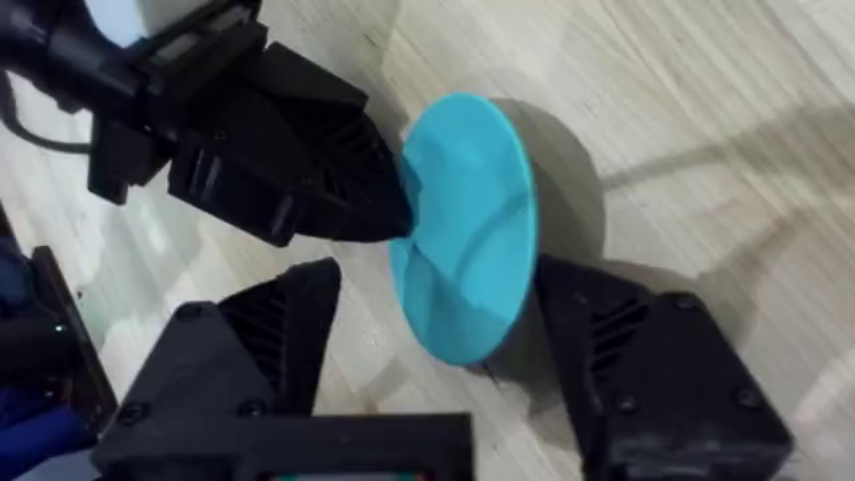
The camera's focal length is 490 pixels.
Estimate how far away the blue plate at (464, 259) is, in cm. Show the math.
Actual size ≈ 10.9 cm
Edge pixels: (448, 362), (483, 100)
Size in pixels = √((483 − 448)² + (362 − 100)²) = 264 px
Distance = focal length × actual size ÷ size in pixels = 490 × 10.9 ÷ 264 = 20.2 cm
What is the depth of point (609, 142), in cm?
19.7
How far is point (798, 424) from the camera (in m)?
0.17
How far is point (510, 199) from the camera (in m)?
0.18
